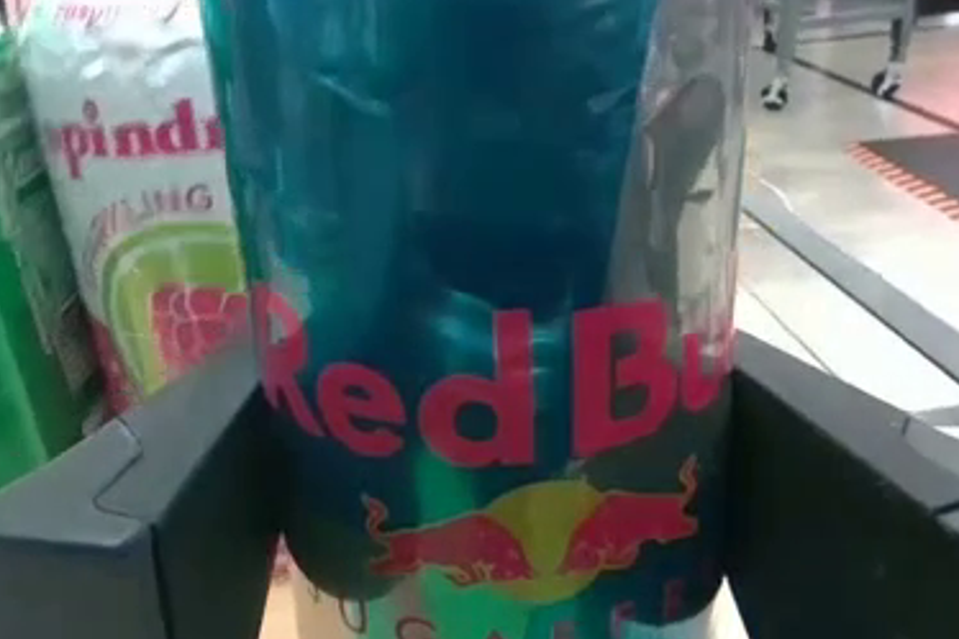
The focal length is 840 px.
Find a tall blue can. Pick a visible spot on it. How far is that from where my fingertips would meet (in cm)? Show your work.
Where the fingertips would meet: at (507, 356), depth ≈ 10.9 cm
Tall blue can: at (470, 198), depth ≈ 6.5 cm
Forward = object depth - fingertip depth = 6.5 - 10.9 = -4.4 cm
Right of the fingertips ≈ -0.7 cm
Down from the fingertips ≈ -2.0 cm
Distance = √(forward² + right² + down²) = √((-4.4)² + (-0.7)² + (-2.0)²) = 4.9 cm
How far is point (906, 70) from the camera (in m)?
3.989
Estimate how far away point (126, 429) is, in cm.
7.3
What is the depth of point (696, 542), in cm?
8.1
